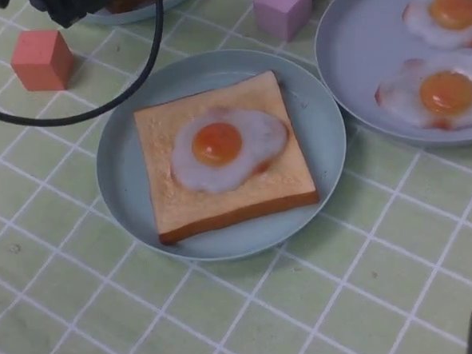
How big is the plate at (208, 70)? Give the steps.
Physical size ≈ 18.8 cm
Edge pixels: (135, 237), (309, 73)
Size in pixels = √((309 - 135)² + (237 - 73)²) = 239 px
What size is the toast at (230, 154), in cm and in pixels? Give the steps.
Physical size ≈ 11.3 cm
Edge pixels: (148, 178), (294, 136)
Size in pixels = √((294 - 148)² + (178 - 136)²) = 152 px
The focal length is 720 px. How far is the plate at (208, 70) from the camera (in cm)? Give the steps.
Depth = focal length × physical size / size in pixels = 720 × 18.8 / 239 = 56.6 cm
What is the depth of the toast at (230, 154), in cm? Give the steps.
Depth = focal length × physical size / size in pixels = 720 × 11.3 / 152 = 53.5 cm
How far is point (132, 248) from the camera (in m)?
0.534
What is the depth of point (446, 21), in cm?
58.2
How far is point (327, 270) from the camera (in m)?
0.497
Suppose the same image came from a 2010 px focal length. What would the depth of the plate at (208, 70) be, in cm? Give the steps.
Depth = focal length × physical size / size in pixels = 2010 × 18.8 / 239 = 158.1 cm
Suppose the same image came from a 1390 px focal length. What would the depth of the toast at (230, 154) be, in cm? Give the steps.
Depth = focal length × physical size / size in pixels = 1390 × 11.3 / 152 = 103.3 cm
